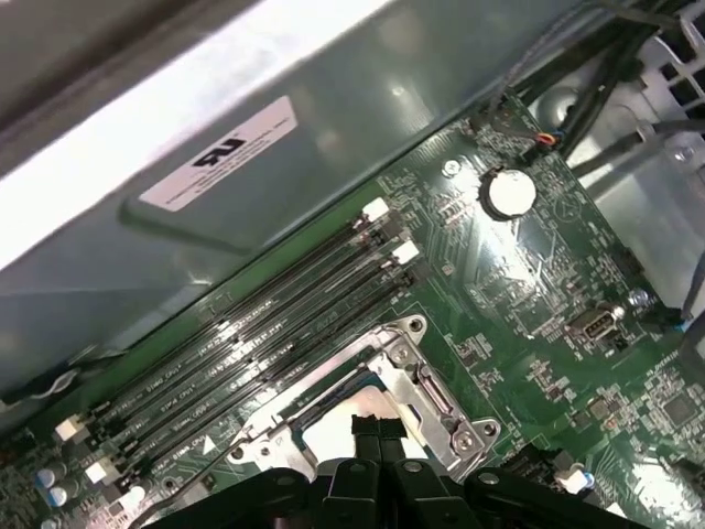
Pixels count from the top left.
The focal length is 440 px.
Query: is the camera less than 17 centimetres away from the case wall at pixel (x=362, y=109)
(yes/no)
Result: Yes.
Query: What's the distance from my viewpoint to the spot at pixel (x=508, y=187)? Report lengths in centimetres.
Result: About 18.7 centimetres.
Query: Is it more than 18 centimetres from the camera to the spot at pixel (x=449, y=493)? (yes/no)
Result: No.
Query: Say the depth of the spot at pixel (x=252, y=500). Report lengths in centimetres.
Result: About 9.8 centimetres.
